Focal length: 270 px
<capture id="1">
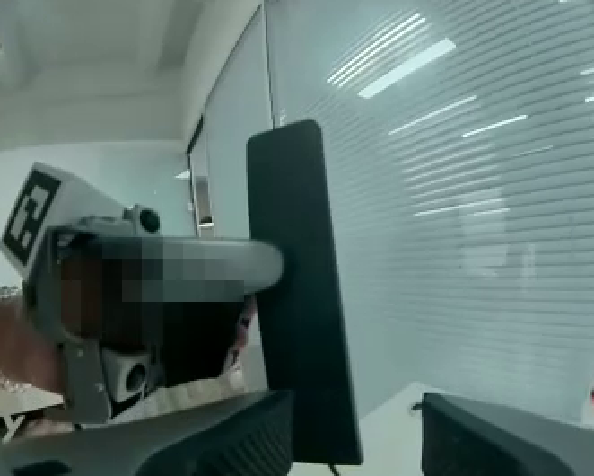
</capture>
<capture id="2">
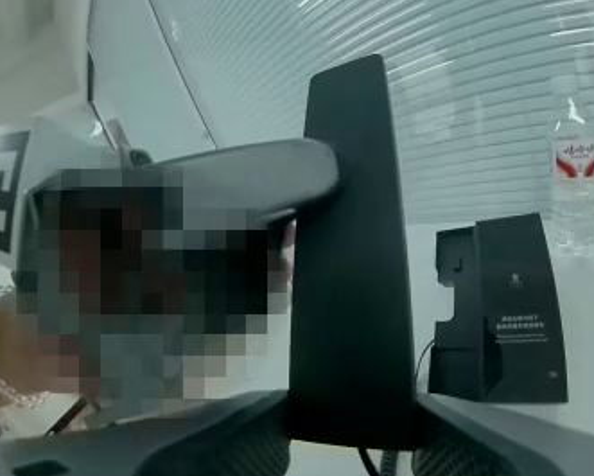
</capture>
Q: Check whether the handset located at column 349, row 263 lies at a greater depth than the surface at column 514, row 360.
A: No.
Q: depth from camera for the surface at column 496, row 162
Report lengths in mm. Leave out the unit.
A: 395
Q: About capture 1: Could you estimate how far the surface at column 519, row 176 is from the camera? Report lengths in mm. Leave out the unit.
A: 388
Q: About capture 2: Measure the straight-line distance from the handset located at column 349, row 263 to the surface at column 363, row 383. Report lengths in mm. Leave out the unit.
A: 43
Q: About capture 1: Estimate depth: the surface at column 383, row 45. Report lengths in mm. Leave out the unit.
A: 633
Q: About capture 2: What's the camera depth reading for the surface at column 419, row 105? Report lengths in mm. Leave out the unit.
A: 451
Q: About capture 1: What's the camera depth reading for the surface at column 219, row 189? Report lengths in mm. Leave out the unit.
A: 1886
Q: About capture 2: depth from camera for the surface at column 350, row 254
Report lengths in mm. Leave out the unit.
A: 97
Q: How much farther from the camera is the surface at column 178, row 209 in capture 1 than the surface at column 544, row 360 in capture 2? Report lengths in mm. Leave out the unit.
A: 2855
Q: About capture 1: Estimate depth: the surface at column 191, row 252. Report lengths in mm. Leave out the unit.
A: 115
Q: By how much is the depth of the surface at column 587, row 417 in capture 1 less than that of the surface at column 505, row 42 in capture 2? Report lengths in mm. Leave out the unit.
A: 105
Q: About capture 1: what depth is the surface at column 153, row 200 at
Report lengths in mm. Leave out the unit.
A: 2901
